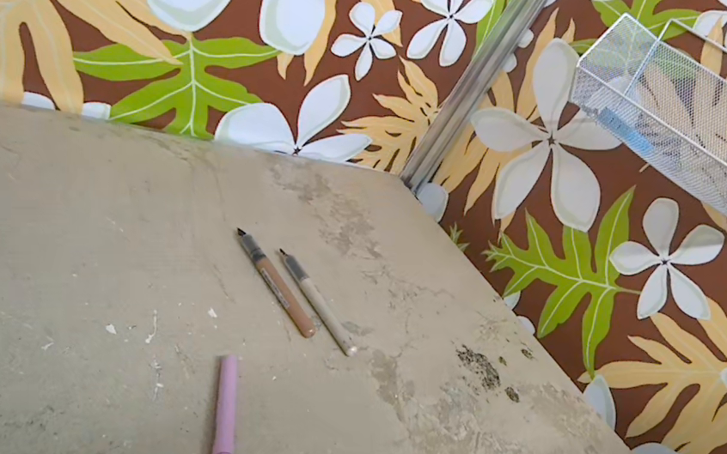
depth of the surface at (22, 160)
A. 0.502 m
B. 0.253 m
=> A. 0.502 m
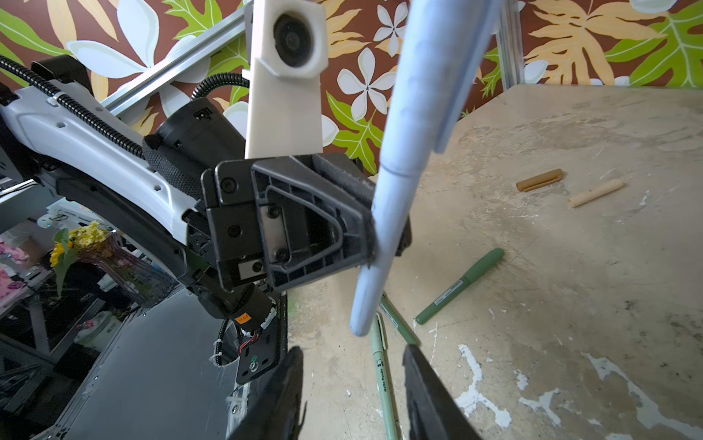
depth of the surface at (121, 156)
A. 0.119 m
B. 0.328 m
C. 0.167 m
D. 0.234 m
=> D. 0.234 m
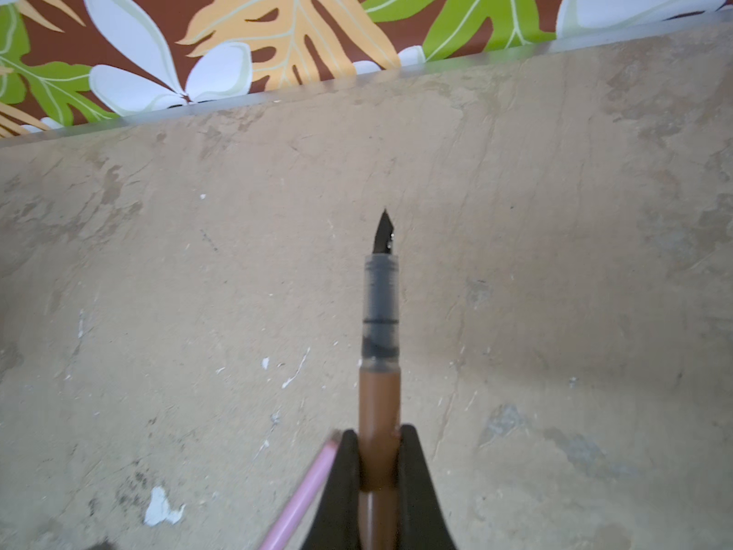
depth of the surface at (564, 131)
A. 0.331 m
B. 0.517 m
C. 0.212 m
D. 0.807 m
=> C. 0.212 m
